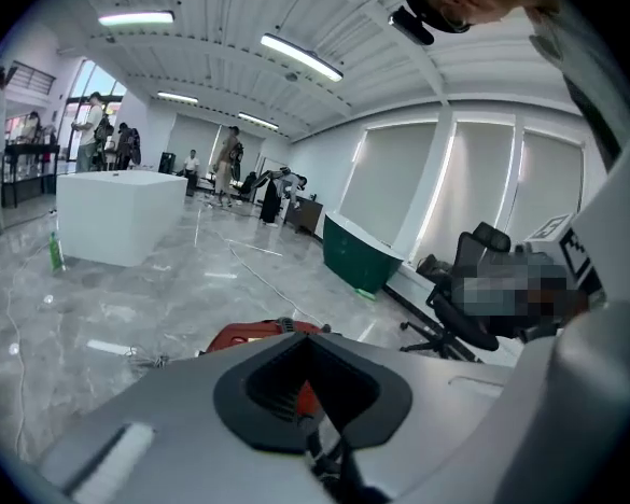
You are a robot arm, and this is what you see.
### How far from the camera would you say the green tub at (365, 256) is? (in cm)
Around 167.4 centimetres.

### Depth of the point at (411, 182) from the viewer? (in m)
About 2.108 metres from the camera.

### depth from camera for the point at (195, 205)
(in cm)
I'd estimate 283.5 centimetres.

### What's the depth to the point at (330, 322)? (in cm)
Approximately 108.9 centimetres.

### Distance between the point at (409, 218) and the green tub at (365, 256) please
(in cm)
That's roughly 90.7 centimetres.

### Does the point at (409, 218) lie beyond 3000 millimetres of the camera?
no

